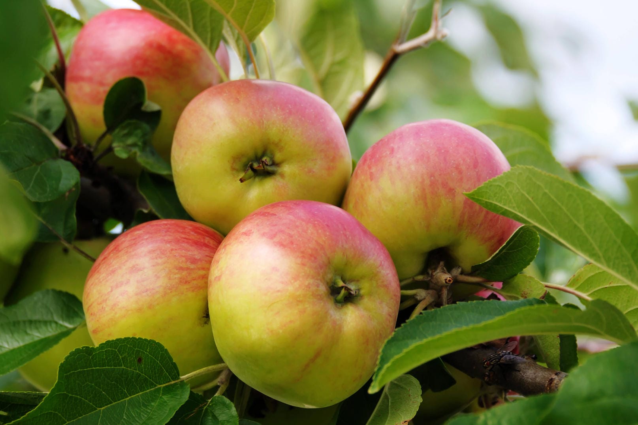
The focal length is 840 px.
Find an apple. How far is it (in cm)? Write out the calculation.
Location: (302, 302)
Opposite edges: (290, 201), (315, 405)
Span in the image = sqrt((315 - 290)**2 + (405 - 201)**2) = 206 px
Real span ~ 6.7 cm
Distance from the camera = focal length * real span / span in the image = 840 * 6.7 / 206 = 27.3 cm
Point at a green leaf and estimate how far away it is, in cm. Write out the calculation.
Location: (524, 148)
Opposite edges: (480, 122), (572, 177)
Span in the image = sqrt((572 - 480)**2 + (177 - 122)**2) = 107 px
Real span ~ 4.9 cm
Distance from the camera = focal length * real span / span in the image = 840 * 4.9 / 107 = 38.5 cm
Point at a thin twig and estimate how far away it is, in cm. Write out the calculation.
Location: (66, 102)
Opposite edges: (36, 60), (83, 143)
Span in the image = sqrt((83 - 36)**2 + (143 - 60)**2) = 95 px
Real span ~ 4.2 cm
Distance from the camera = focal length * real span / span in the image = 840 * 4.2 / 95 = 37.1 cm
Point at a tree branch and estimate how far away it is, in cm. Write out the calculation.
Location: (507, 372)
Opposite edges: (443, 357), (560, 385)
Span in the image = sqrt((560 - 443)**2 + (385 - 357)**2) = 120 px
Real span ~ 4.2 cm
Distance from the camera = focal length * real span / span in the image = 840 * 4.2 / 120 = 29.4 cm
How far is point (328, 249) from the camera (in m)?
0.278
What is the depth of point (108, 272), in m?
0.305
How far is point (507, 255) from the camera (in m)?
0.297
